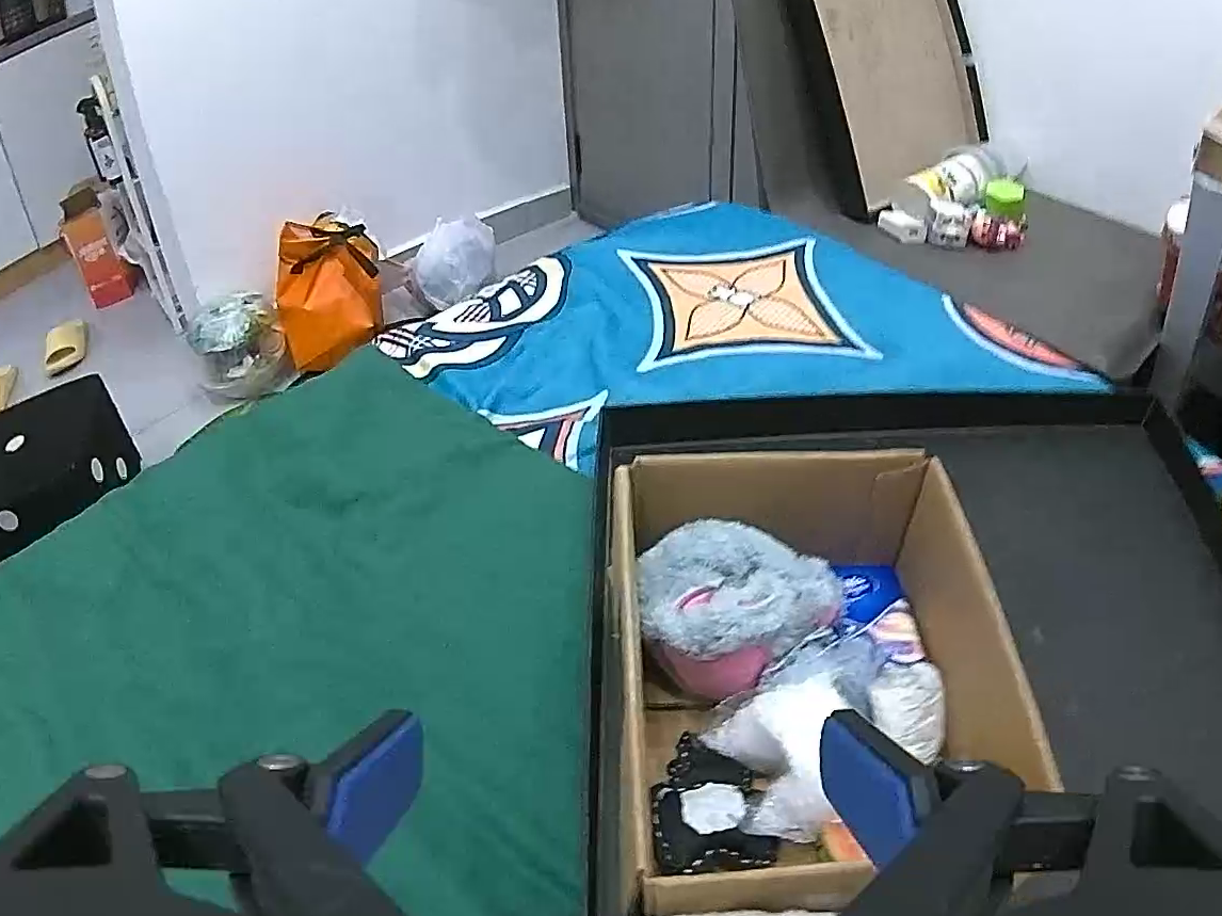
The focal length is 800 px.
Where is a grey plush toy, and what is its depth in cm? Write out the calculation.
Pixel: (732, 597)
Edges: (676, 530), (779, 657)
Apparent size = sqrt((779 - 676)^2 + (657 - 530)^2) = 164 px
Physical size: about 7.8 cm
Distance = focal length * physical size / apparent size = 800 * 7.8 / 164 = 38.0 cm
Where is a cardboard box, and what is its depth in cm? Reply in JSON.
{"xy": [845, 507], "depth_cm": 39.4}
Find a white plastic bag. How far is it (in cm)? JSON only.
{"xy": [453, 266], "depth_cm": 145.4}
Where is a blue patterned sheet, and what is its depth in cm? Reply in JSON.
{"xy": [702, 300], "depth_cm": 67.2}
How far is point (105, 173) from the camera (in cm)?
134.1
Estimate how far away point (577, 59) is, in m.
1.582
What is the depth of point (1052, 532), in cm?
46.2
